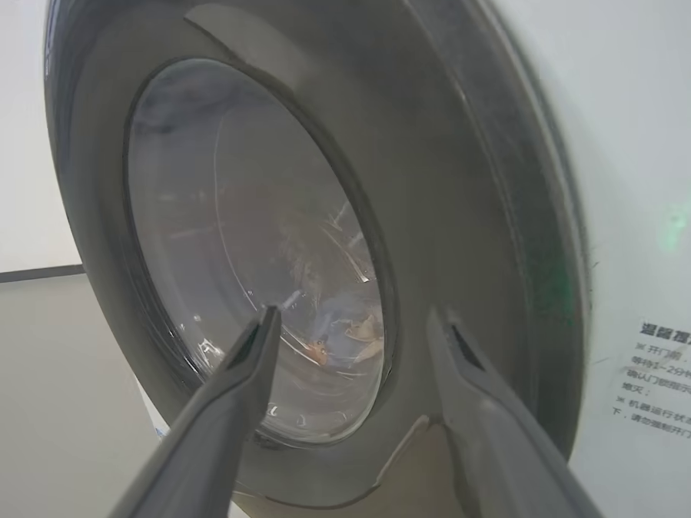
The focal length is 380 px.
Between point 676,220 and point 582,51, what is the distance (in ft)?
0.20

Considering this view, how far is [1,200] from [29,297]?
0.37 meters

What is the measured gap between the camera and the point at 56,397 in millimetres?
807

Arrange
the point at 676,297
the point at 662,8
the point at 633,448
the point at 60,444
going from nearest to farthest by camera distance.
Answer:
the point at 662,8 → the point at 676,297 → the point at 633,448 → the point at 60,444

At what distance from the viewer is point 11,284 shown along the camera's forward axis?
1377 millimetres

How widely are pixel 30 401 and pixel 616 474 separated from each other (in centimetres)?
105.0

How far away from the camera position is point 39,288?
134.0cm

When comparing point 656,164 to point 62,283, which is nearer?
point 656,164

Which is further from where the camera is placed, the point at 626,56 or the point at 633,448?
the point at 633,448

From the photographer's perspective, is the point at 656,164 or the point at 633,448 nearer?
the point at 656,164

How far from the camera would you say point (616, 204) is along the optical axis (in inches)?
5.02

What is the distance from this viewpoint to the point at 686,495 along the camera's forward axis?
0.14 m

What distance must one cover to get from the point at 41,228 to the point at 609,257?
5.766ft

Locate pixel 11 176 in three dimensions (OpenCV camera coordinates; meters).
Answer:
(-1.177, -0.291, 1.273)

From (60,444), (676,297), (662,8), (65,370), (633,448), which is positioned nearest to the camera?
(662,8)

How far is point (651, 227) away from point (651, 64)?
0.167ft

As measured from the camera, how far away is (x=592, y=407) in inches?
6.11

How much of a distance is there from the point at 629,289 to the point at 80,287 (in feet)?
5.28

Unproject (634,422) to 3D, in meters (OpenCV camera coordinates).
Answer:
(0.115, 0.065, 0.148)

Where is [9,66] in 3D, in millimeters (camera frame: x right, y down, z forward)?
(-1062, -609, 1126)

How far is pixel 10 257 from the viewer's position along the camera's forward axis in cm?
137.4

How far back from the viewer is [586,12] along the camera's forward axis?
0.11 meters

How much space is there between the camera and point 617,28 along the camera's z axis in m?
0.11
